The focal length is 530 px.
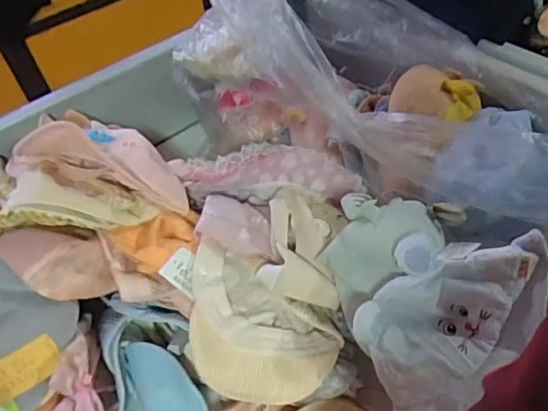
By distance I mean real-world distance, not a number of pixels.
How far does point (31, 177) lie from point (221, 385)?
279 millimetres

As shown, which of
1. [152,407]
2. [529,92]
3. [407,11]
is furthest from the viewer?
[407,11]

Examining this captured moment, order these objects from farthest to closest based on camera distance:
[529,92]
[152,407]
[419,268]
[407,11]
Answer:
1. [407,11]
2. [529,92]
3. [152,407]
4. [419,268]

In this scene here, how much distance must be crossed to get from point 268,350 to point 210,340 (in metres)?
0.058

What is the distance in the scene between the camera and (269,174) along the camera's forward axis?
0.665 m

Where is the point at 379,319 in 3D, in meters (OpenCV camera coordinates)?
(0.110, 0.116, 0.530)

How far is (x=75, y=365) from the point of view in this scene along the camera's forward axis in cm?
51.2

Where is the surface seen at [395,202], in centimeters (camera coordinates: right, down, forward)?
(13.9, -0.3, 58.5)

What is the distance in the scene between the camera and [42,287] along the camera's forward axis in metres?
0.538

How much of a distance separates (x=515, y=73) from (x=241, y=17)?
395 millimetres

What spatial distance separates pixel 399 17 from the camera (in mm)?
802

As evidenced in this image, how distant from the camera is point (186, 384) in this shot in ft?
1.791

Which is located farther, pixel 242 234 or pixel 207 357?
pixel 242 234

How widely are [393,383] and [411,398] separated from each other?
0.025 metres

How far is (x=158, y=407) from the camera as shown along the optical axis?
0.556 m

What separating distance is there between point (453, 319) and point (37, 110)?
0.648m

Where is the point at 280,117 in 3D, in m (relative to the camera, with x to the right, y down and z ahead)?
(0.015, -0.126, 0.774)

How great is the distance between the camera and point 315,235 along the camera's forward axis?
60.9cm

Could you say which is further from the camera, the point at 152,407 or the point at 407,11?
the point at 407,11

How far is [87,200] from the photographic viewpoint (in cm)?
55.5

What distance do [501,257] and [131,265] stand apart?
36.5cm

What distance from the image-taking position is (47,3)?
79.43 inches
